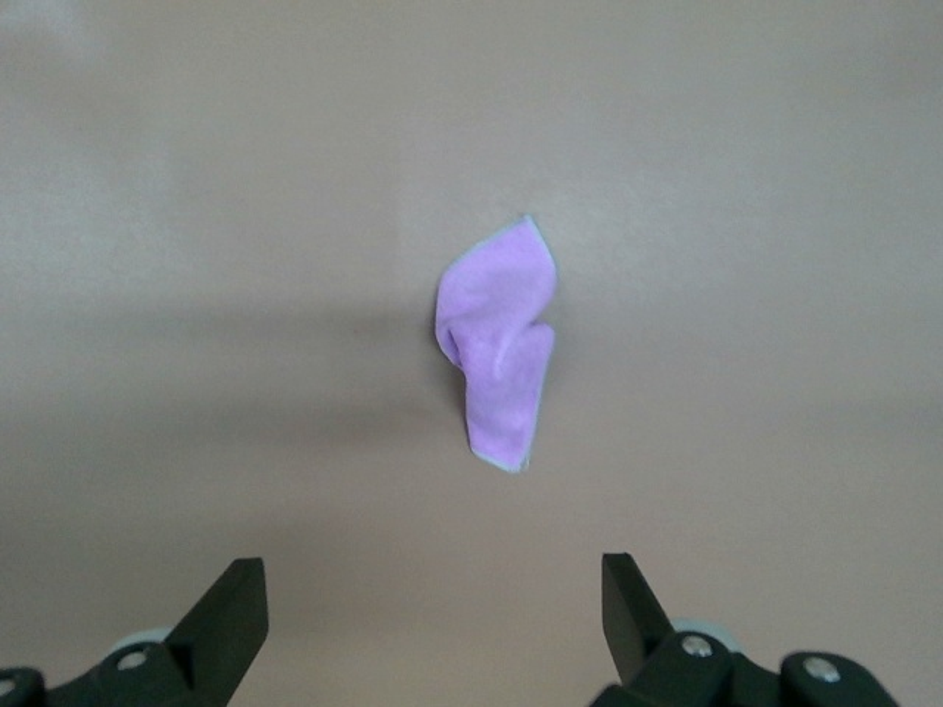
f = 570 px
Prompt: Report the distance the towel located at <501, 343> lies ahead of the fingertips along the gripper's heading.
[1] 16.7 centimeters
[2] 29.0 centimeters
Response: 2

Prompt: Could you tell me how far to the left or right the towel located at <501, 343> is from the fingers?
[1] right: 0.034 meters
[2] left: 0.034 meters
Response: 1

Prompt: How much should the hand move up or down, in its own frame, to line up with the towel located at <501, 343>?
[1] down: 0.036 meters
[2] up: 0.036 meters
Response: 2

